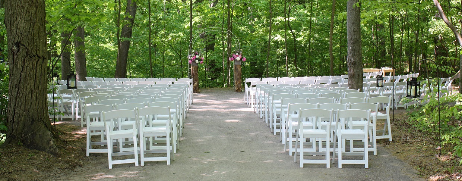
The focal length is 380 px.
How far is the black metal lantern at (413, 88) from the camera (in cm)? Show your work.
Endpoints: (413, 77), (413, 97)
Physical size ≈ 38.5 cm
Size in the image = 97 − 77 = 20 px
Depth = focal length × physical size / size in the image = 380 × 38.5 / 20 = 731.5 cm
